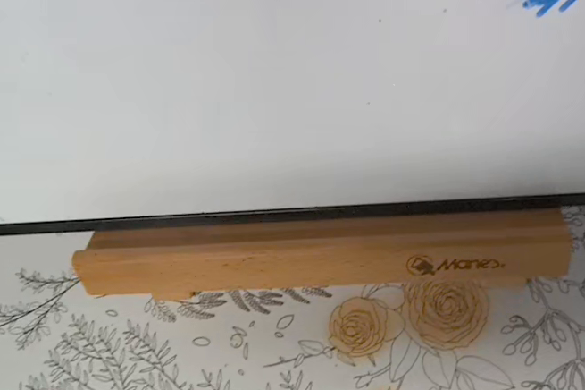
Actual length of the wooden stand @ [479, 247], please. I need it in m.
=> Roughly 0.189 m at its longest.
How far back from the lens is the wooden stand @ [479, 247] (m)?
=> The camera is 0.224 m from the wooden stand @ [479, 247].
